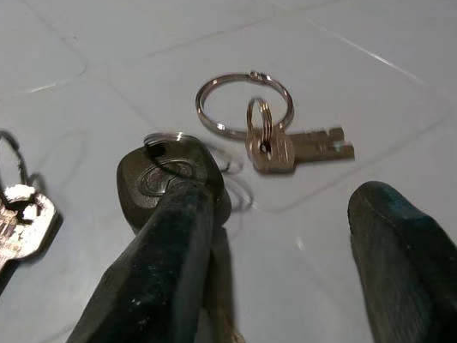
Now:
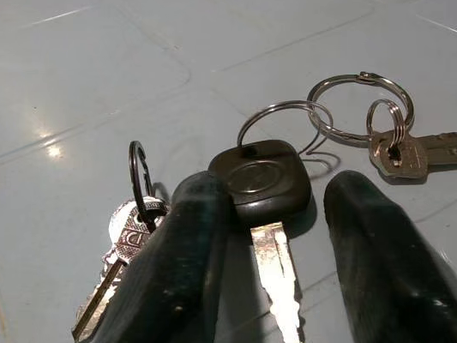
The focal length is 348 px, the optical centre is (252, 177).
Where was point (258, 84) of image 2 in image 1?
[154, 79]
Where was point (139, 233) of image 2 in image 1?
[4, 225]
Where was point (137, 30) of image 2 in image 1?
[36, 17]
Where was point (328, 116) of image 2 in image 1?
[216, 112]
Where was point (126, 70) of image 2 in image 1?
[18, 58]
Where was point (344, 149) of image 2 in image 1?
[226, 144]
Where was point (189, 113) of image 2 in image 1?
[79, 105]
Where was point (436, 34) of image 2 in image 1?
[327, 41]
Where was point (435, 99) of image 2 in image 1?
[315, 101]
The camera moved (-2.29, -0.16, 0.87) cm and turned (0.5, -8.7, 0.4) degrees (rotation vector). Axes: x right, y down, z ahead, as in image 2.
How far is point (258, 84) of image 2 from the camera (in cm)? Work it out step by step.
Same point in image 1: (154, 79)
Lens distortion: small
With the camera's turn undone = (154, 79) rotated by (-0.5, 8.7, -0.4) degrees = (209, 86)
Disparity in x = 209 - 258 = -49 px
Pixels from centre = 209 - 252 = -43 px
Depth = (focal length * move right - pixels from centre * move ahead) / disparity = (348 * (-2.29) - (-43) * 0.87) / (-49) = (-796.92 - (-37.41)) / (-49) = -759.51 / (-49) = 15.5 cm
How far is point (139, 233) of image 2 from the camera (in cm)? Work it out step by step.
Same point in image 1: (4, 225)
Lens distortion: small
With the camera's turn undone = (4, 225) rotated by (-0.5, 8.7, -0.4) degrees = (76, 225)
Disparity in x = 76 - 139 = -63 px
Pixels from centre = 76 - 252 = -176 px
Depth = (focal length * move right - pixels from centre * move ahead) / disparity = (348 * (-2.29) - (-176) * 0.87) / (-63) = (-796.92 - (-153.12)) / (-63) = -643.8 / (-63) = 10.2 cm
